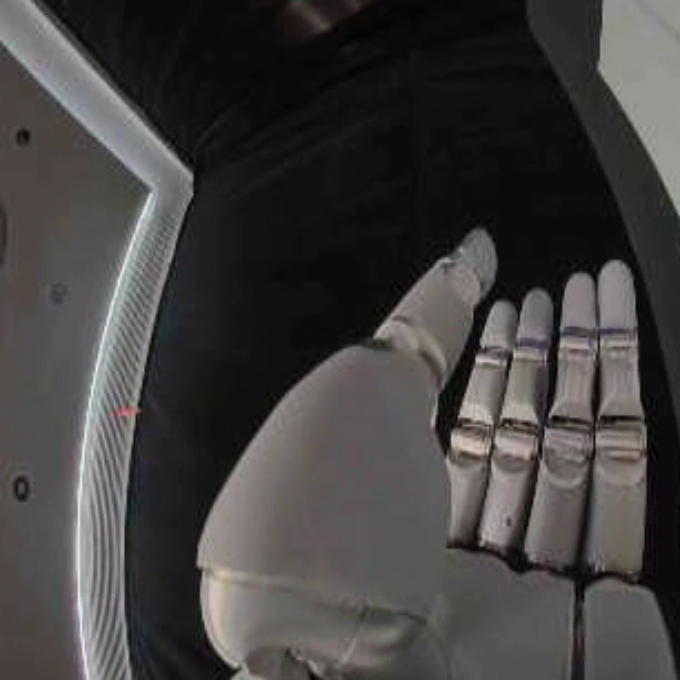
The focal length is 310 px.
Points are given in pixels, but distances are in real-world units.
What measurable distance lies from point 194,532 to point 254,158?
46.71 inches

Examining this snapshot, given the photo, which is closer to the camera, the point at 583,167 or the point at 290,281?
the point at 583,167

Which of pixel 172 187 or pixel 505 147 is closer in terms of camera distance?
pixel 505 147

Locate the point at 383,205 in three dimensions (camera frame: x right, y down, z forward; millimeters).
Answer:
(110, -297, 796)

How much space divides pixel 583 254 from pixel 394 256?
43.9cm

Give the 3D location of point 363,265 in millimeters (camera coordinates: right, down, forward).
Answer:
(57, -154, 770)

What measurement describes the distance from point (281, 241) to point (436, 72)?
69.7cm

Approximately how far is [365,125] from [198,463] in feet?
3.403

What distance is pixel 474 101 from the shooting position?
0.741 meters

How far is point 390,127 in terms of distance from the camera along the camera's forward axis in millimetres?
878

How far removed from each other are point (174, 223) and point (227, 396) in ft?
3.205

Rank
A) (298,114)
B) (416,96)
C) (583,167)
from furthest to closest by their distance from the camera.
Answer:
(298,114)
(416,96)
(583,167)

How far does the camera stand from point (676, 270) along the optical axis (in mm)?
168

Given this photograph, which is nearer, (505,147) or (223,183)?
(505,147)

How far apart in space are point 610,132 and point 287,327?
31.10 inches

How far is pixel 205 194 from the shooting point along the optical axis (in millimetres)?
1434

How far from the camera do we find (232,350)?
3.135 ft

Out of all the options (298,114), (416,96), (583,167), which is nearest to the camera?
(583,167)

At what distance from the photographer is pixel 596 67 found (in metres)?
0.239

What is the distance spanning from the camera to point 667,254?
0.181 m

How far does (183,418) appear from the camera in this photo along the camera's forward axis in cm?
101.4

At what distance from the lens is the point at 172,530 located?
0.911 metres

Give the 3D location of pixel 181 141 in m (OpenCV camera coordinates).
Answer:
(-0.865, -0.826, 1.393)
